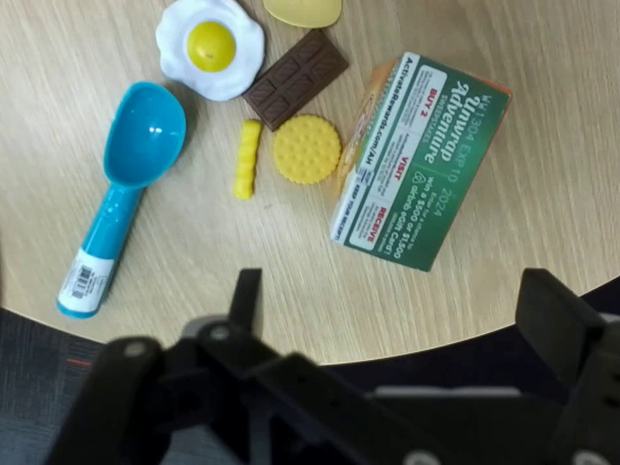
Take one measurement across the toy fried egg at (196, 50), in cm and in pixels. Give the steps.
Actual size ≈ 6.7 cm
Edges: (159, 50), (263, 50)
Size in pixels = 263 - 159 = 104 px
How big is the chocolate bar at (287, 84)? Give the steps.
Actual size ≈ 6.5 cm
Edges: (257, 112), (333, 45)
Size in pixels = sqrt((333 - 257)^2 + (112 - 45)^2) = 101 px
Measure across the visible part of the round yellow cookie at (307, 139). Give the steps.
Actual size ≈ 4.7 cm
Edges: (307, 115), (307, 184)
Size in pixels = 184 - 115 = 69 px
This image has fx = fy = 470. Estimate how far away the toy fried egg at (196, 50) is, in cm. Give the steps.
Depth = focal length * actual size / size in pixels = 470 * 6.7 / 104 = 30.3 cm
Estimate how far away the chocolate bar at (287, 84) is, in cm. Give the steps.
Depth = focal length * actual size / size in pixels = 470 * 6.5 / 101 = 30.2 cm
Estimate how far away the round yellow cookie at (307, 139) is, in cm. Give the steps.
Depth = focal length * actual size / size in pixels = 470 * 4.7 / 69 = 32.0 cm
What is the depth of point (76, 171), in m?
0.337
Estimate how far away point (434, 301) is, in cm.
36.1
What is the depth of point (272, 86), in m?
0.308
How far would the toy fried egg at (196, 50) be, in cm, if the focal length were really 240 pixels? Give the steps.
Depth = focal length * actual size / size in pixels = 240 * 6.7 / 104 = 15.5 cm
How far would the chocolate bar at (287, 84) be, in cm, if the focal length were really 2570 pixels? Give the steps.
Depth = focal length * actual size / size in pixels = 2570 * 6.5 / 101 = 165.4 cm
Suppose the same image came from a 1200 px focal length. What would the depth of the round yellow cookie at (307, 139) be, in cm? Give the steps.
Depth = focal length * actual size / size in pixels = 1200 * 4.7 / 69 = 81.7 cm
